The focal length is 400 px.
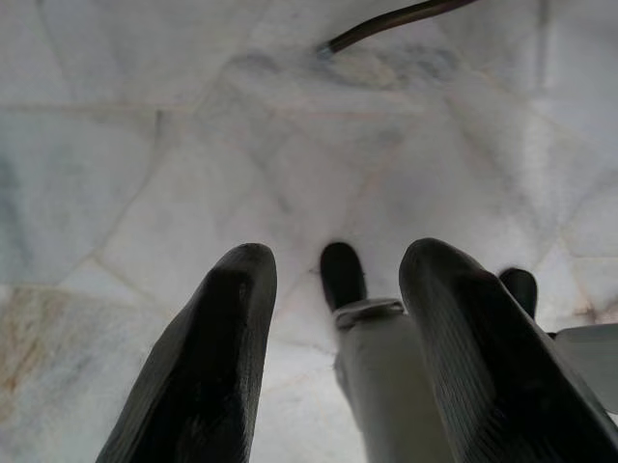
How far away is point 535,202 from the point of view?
672 mm

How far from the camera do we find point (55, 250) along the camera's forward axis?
68.5cm

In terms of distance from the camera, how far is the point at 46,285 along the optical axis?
685 millimetres

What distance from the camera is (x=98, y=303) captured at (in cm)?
68.2

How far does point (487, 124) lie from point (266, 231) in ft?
1.375

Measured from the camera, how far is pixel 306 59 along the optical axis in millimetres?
681

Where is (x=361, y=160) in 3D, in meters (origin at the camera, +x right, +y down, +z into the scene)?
(0.085, -0.116, 0.673)

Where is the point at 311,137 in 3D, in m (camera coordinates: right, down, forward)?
(0.000, -0.156, 0.676)

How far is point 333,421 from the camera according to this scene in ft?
2.195

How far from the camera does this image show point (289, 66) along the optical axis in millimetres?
682

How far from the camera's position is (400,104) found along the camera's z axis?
2.216ft

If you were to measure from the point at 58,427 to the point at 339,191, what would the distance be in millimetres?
639

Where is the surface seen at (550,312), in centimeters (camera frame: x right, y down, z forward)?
(40.9, 14.3, 66.9)

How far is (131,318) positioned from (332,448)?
0.410 meters

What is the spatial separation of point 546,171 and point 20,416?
1005mm

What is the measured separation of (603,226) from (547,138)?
0.177 meters

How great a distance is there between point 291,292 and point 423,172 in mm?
304

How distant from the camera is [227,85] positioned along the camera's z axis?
26.92 inches
